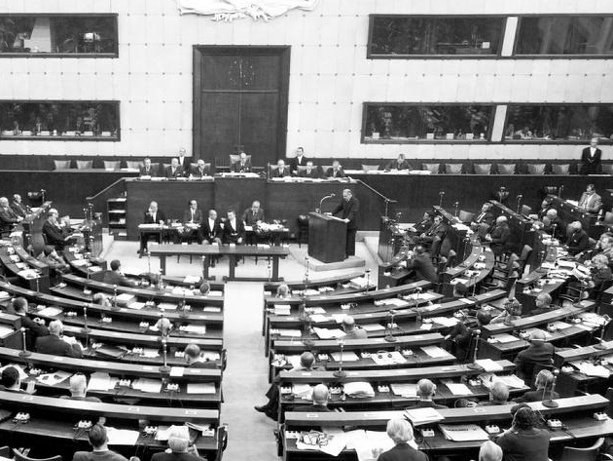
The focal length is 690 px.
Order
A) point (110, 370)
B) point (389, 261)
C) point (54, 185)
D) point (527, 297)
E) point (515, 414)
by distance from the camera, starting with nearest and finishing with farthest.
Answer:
1. point (515, 414)
2. point (110, 370)
3. point (527, 297)
4. point (389, 261)
5. point (54, 185)

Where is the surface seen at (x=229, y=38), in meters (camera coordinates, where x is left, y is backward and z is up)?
(2.40, -21.22, 5.91)

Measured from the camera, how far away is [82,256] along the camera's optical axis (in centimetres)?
1507

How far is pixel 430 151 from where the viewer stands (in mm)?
22395

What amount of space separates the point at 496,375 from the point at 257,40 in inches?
586

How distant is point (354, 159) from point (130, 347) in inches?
533

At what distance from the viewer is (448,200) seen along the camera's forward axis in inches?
839

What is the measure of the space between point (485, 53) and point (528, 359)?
47.6ft

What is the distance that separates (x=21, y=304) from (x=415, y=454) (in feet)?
21.8

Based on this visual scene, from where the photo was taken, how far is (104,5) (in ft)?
68.3

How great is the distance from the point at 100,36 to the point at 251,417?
15.5 meters

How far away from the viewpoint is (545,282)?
13.7 meters

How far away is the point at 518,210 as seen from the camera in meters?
21.0

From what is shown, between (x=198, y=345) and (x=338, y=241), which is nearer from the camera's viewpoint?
(x=198, y=345)

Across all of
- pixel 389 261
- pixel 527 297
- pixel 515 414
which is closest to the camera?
pixel 515 414

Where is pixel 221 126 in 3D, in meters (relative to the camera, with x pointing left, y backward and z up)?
(2.72, -21.79, 3.31)

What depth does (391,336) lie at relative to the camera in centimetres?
1059

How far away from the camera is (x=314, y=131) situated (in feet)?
72.2

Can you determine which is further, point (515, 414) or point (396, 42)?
point (396, 42)

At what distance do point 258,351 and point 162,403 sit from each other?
381cm

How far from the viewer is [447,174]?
21.3m

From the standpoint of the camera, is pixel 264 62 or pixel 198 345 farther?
pixel 264 62

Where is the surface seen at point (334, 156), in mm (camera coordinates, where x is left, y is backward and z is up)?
(-873, -22214, 2370)
